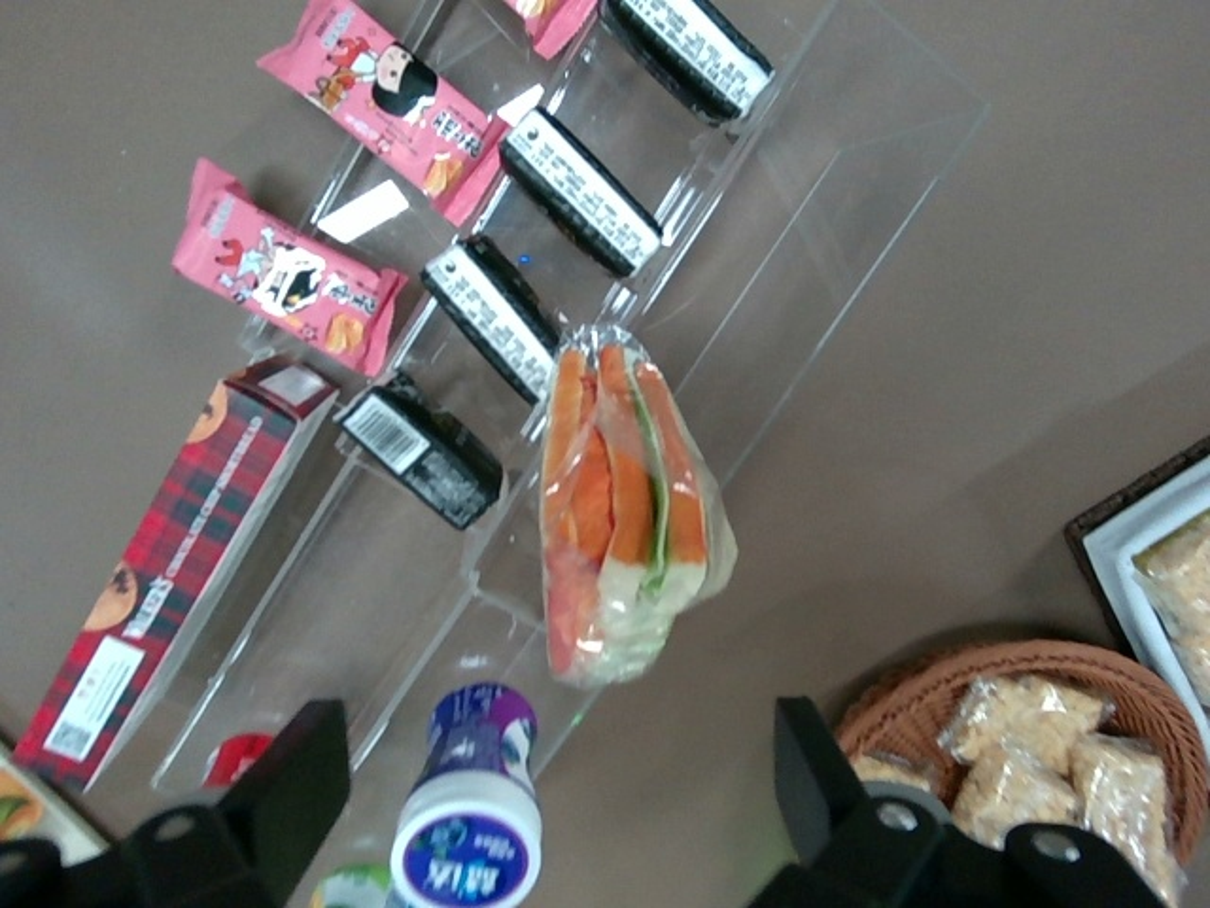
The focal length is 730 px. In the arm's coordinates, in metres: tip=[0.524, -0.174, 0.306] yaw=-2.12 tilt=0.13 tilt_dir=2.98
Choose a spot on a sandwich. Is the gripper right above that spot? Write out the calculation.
Sandwich: pixel (626, 500)
Spot straight below the gripper: (570, 569)
Gap right in the picture ~ 0.018 m
Gap up in the picture ~ 0.020 m
Picture right, in the arm's axes = (cos(yaw), sin(yaw)) = (cos(-2.12), sin(-2.12)) = (-0.522, -0.853)
Picture up, in the arm's axes = (-sin(yaw), cos(yaw)) = (0.853, -0.522)
Move = gap right * picture right + gap up * picture up = 0.018 * (-0.522, -0.853) + 0.020 * (0.853, -0.522) = (0.008, -0.026) m
Target = tip + move = (0.524, -0.174) + (0.008, -0.026) = (0.532, -0.200) m
Length of the move = sqrt(0.008**2 + (-0.026)**2) = 0.027 m
Lined up (within 0.02 m)? 0.027 >= 0.02, so no
